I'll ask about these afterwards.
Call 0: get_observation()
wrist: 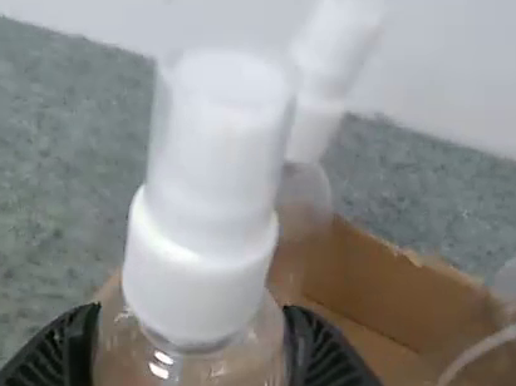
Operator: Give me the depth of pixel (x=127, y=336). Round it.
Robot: Roughly 12 centimeters.
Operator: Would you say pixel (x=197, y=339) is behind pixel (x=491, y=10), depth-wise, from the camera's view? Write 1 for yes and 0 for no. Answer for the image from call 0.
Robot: 0
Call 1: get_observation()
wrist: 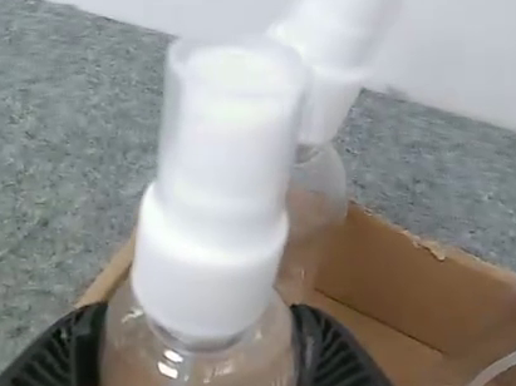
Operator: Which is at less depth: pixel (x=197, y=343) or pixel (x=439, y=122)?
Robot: Pixel (x=197, y=343).
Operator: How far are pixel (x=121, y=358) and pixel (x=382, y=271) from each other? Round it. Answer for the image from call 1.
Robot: Roughly 20 centimeters.
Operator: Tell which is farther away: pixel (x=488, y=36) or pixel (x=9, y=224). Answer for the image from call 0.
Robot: Pixel (x=488, y=36).
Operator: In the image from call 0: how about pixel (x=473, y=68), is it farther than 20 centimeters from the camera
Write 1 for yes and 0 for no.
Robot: 1
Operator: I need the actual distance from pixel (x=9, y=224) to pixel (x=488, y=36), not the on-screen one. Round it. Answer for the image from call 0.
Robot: Roughly 36 centimeters.
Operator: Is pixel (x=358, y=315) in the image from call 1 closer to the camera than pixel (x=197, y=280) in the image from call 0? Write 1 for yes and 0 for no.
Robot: 0
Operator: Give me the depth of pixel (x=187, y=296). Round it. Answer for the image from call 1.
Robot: Roughly 11 centimeters.
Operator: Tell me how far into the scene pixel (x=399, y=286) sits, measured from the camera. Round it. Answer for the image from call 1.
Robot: Roughly 30 centimeters.
